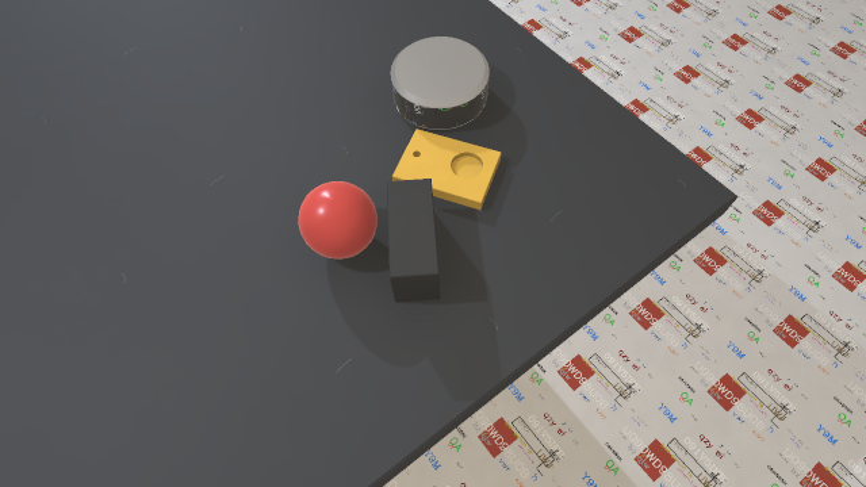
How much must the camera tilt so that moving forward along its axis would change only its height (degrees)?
29°.
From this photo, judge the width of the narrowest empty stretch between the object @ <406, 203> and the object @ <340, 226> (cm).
0.9 cm.
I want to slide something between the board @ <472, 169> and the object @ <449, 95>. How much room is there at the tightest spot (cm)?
0.8 cm.
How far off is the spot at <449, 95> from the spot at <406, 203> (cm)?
11.6 cm.
